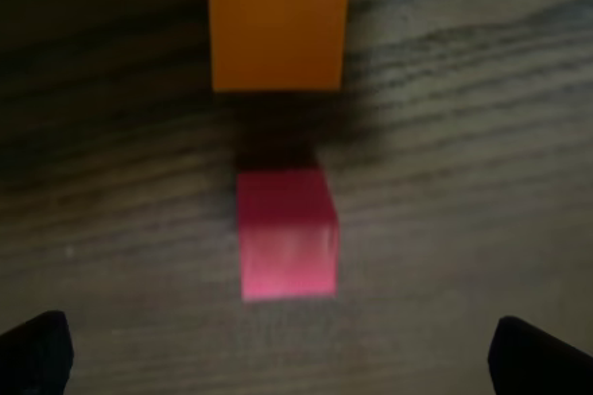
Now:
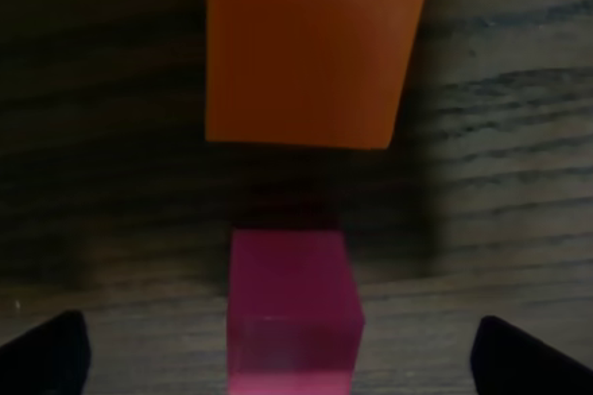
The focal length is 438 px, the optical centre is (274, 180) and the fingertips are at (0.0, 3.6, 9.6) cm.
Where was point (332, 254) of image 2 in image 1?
[312, 184]
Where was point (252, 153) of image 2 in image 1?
[245, 108]
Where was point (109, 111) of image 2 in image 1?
[134, 84]
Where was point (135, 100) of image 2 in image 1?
[152, 75]
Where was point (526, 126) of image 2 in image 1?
[453, 71]
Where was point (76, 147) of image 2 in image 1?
[110, 115]
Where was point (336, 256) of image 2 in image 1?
[315, 185]
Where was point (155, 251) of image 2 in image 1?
[177, 195]
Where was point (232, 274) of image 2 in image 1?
[238, 205]
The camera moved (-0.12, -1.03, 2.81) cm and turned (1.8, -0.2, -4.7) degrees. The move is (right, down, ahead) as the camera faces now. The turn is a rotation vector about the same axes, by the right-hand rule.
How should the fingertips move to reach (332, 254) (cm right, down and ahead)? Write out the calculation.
In image 1: (312, 184)
Lens distortion: small
With the camera's turn undone = (312, 184) rotated by (-1.8, 0.2, 4.7) degrees = (313, 201)
Shift in y = 201 − 254 = -53 px
Pixels from centre = 201 − 180 = 21 px
Depth = (focal length × move down − pixels from centre × move ahead) / shift = (438 × (-1.03) − 21 × 2.81) / (-53) = (-451.14 − 59.01) / (-53) = -510.15 / (-53) = 9.6 cm
Right of the camera = (x − centre x) × depth / focal length = (332 − 274) × 9.6 / 438 = 1.3 cm
Down from the camera = (y − centre y) × depth / focal length = (254 − 180) × 9.6 / 438 = 1.6 cm
From the fingertips = (right, down, depth) − fingertips = (1.3, 1.6, 9.6) − (0.0, 3.6, 9.6) = (1.3, -2.0, 0.0) cm
Between the fingers? maybe
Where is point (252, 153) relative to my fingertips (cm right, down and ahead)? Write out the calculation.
In image 1: (245, 108)
Lens distortion: small
With the camera's turn undone = (245, 108) rotated by (-1.8, 0.2, 4.7) degrees = (252, 120)
Shift in y = 120 − 153 = -33 px
Pixels from centre = 120 − 180 = -60 px
Depth = (focal length × move down − pixels from centre × move ahead) / shift = (438 × (-1.03) − (-60) × 2.81) / (-33) = (-451.14 − (-168.6)) / (-33) = -282.54 / (-33) = 8.6 cm
Right of the camera = (x − centre x) × depth / focal length = (252 − 274) × 8.6 / 438 = -0.4 cm
Down from the camera = (y − centre y) × depth / focal length = (153 − 180) × 8.6 / 438 = -0.5 cm
From the fingertips = (right, down, depth) − fingertips = (-0.4, -0.5, 8.6) − (0.0, 3.6, 9.6) = (-0.4, -4.1, -1.0) cm
Between the fingers? no
